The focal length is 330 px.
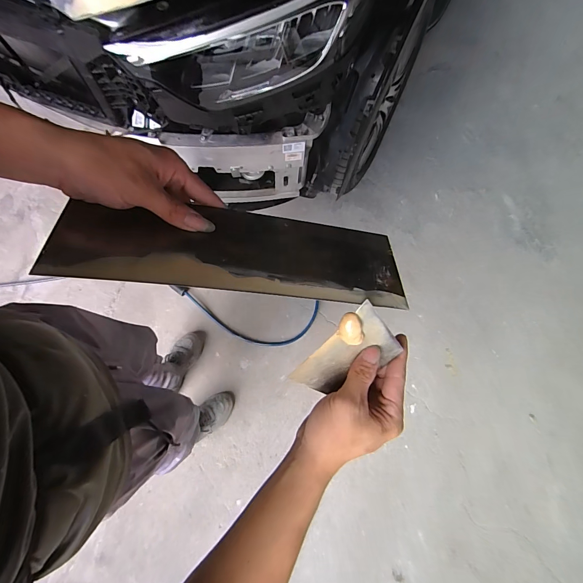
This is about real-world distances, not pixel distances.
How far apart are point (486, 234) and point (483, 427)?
788 millimetres

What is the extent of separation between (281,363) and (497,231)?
1.081m

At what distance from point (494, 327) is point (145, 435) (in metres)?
1.298

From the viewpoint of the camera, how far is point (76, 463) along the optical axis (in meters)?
0.331

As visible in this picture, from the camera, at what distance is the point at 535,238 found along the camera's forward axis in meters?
1.406

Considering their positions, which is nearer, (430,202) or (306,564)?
(306,564)

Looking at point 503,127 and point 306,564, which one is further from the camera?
point 503,127

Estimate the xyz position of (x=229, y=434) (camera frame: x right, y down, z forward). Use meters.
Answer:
(-0.222, 0.512, 1.196)

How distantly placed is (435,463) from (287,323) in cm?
72.3

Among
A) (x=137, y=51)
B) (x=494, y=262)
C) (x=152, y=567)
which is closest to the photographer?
(x=137, y=51)

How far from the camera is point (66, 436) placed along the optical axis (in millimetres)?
332

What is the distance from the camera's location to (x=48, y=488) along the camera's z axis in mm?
313

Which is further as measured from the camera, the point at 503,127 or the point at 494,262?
the point at 503,127

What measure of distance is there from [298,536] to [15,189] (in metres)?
1.740

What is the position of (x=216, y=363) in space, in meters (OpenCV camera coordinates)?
(-0.285, 0.273, 1.270)

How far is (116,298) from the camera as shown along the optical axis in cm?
131.4

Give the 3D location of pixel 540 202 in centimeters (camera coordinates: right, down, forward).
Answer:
(108.7, -38.9, 146.1)

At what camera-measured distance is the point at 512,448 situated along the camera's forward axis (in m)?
1.173

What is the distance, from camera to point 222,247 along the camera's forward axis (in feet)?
1.003

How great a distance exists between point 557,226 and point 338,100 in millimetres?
1148

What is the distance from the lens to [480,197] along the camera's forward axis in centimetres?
148.8

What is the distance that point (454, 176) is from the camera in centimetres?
151.6

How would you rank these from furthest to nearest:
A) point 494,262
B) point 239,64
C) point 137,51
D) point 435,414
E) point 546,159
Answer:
point 546,159 > point 494,262 > point 435,414 > point 239,64 > point 137,51
